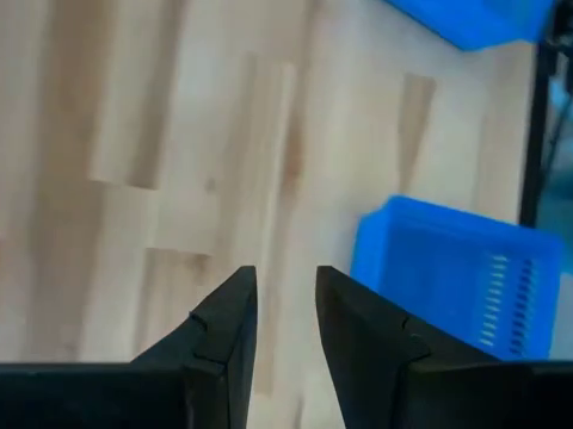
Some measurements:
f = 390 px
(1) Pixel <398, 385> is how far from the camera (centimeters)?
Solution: 6.1 cm
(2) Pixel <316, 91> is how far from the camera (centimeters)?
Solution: 30.7 cm
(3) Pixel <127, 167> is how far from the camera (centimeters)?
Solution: 26.0 cm
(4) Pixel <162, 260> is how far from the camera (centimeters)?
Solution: 26.7 cm
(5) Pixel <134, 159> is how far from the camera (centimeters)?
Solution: 26.2 cm
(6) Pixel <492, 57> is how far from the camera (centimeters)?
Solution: 36.3 cm
